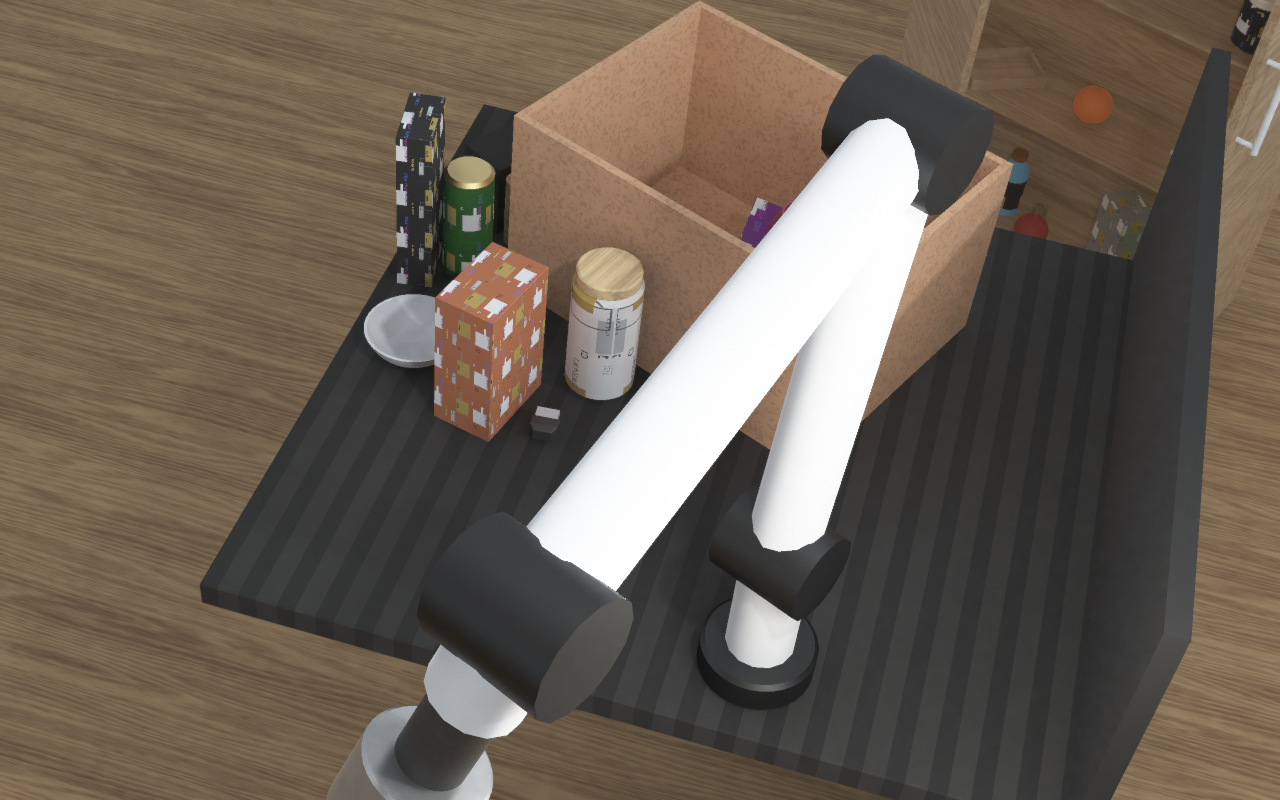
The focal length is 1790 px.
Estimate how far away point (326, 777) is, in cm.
242.3
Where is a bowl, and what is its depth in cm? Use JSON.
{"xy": [403, 330], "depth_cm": 184.9}
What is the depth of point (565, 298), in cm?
186.9
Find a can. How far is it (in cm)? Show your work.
Location: (466, 211)
Edges: (443, 216), (493, 216)
Apparent size = 493 - 443 = 50 px
Actual size ≈ 5.2 cm
Distance from the camera = focal length * actual size / apparent size = 1790 * 5.2 / 50 = 186.2 cm
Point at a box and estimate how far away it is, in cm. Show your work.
Location: (489, 340)
Edges: (481, 438), (494, 243)
Apparent size = sqrt((494 - 481)^2 + (438 - 243)^2) = 195 px
Actual size ≈ 19.1 cm
Distance from the camera = focal length * actual size / apparent size = 1790 * 19.1 / 195 = 175.3 cm
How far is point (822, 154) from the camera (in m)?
1.93
